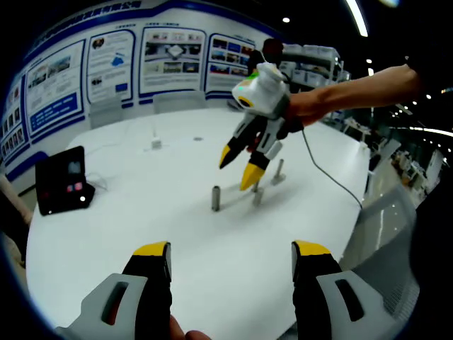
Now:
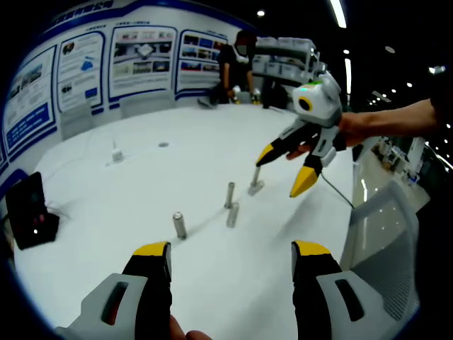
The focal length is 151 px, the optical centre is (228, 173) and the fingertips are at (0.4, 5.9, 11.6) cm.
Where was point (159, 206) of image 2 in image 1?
[191, 188]
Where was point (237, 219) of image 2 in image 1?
[260, 203]
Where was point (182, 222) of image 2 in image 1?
[218, 194]
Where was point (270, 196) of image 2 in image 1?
[290, 188]
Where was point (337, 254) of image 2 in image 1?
[338, 253]
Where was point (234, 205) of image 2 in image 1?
[259, 190]
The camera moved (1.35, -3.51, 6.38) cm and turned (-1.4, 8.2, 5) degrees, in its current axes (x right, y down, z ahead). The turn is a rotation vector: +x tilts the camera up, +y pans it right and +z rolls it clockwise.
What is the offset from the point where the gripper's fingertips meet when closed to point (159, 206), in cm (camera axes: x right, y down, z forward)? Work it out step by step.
Same point in image 1: (191, 188)
Lens distortion: too large to triangulate
Depth by eye ≈ 27.0 cm
Right of the camera ≈ -13.7 cm
Down from the camera ≈ 6.5 cm
Offset = (right, down, depth) - fingertips = (-13.7, 6.5, 27.0) - (0.4, 5.9, 11.6) = (-14.1, 0.6, 15.4) cm
Between the fingers? no
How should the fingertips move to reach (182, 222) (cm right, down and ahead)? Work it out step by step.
Same point in image 1: (218, 194)
Lens distortion: too large to triangulate
Depth by eye ≈ 20.0 cm
Right of the camera ≈ -6.7 cm
Down from the camera ≈ 6.9 cm
Offset = (right, down, depth) - fingertips = (-6.7, 6.9, 20.0) - (0.4, 5.9, 11.6) = (-7.1, 1.0, 8.4) cm
Between the fingers? no
